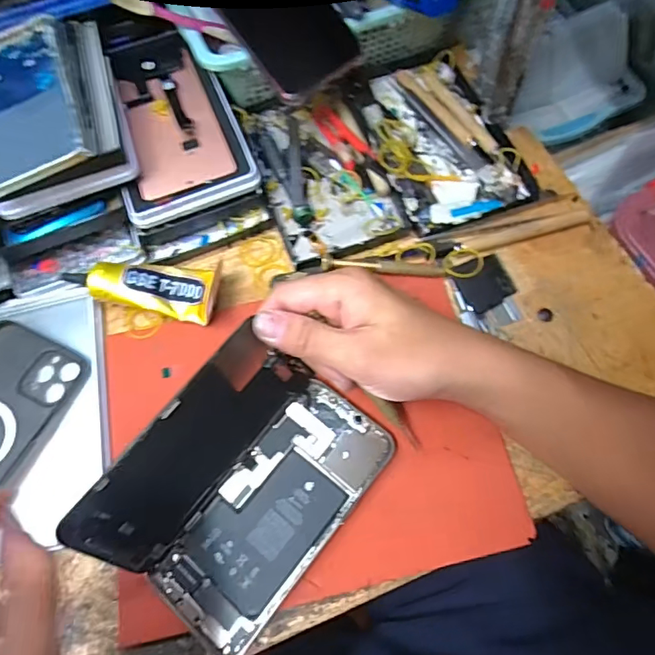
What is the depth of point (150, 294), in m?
0.351
